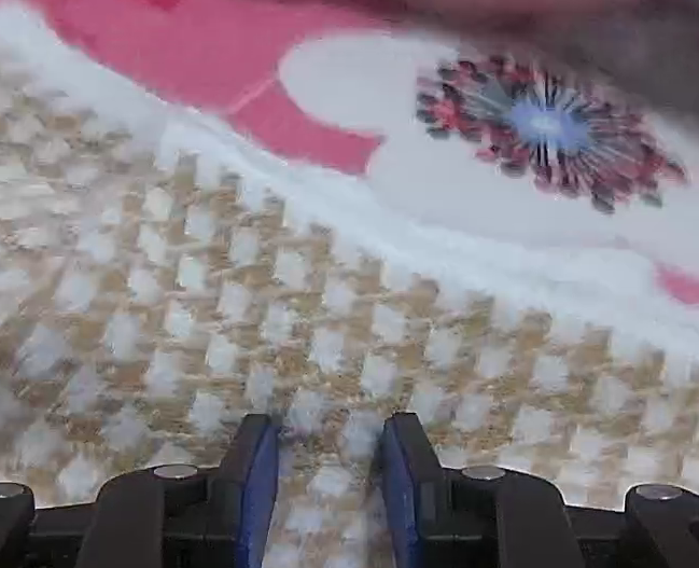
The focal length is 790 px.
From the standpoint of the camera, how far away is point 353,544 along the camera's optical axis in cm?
12.5

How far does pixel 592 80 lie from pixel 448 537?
37.9 cm

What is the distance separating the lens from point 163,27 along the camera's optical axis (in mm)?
374

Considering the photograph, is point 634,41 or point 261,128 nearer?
point 261,128

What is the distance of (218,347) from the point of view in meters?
0.148

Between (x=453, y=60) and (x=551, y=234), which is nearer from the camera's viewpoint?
(x=551, y=234)

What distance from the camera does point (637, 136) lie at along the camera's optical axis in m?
0.382

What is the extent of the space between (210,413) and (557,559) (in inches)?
2.98

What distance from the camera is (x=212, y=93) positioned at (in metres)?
0.333

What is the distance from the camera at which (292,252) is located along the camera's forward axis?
0.156m

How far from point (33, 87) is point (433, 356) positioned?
0.441 feet

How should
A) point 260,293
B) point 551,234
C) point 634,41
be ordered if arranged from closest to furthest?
1. point 260,293
2. point 551,234
3. point 634,41

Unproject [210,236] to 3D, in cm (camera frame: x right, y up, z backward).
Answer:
(-2.7, 0.9, -15.7)

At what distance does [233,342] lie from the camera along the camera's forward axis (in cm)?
14.9

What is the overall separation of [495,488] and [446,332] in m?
0.056

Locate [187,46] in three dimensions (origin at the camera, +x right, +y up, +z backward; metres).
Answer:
(-0.076, 0.112, -0.364)

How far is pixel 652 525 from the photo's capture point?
0.082 m

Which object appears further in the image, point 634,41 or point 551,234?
point 634,41

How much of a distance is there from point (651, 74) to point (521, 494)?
0.374m

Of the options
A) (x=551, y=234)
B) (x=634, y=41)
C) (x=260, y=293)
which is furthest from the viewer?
(x=634, y=41)

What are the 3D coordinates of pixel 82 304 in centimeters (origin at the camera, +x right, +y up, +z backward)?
(-5.1, -0.4, -14.7)

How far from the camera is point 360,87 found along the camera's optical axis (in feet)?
1.189
